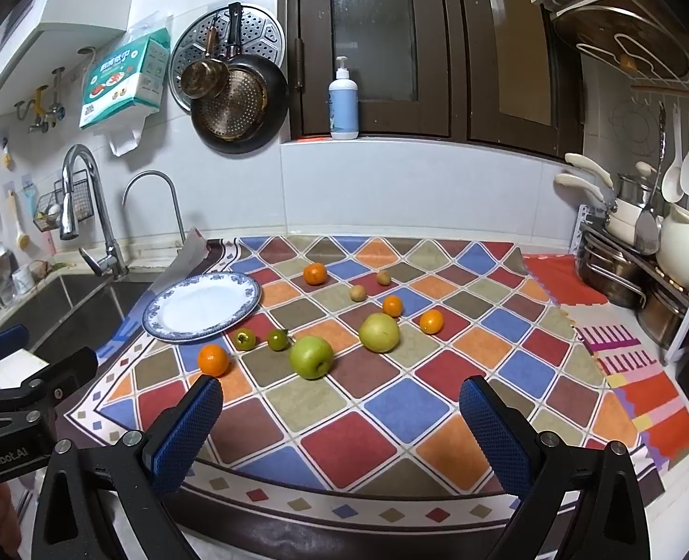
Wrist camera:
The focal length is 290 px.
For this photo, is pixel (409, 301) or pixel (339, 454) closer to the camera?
pixel (339, 454)
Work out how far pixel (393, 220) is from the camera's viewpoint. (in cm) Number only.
61.7
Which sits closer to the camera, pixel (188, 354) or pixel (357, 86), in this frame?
pixel (188, 354)
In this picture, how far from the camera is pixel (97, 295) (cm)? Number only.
54.4
